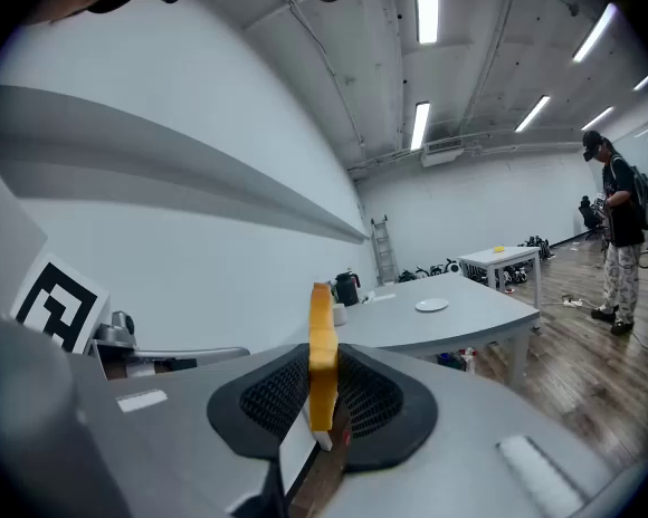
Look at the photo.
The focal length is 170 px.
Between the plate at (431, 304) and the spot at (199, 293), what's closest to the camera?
the spot at (199, 293)
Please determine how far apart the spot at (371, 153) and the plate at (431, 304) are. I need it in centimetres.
338.4 cm
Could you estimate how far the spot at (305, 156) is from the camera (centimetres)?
110.0 cm
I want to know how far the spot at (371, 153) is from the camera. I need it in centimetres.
303.8 cm
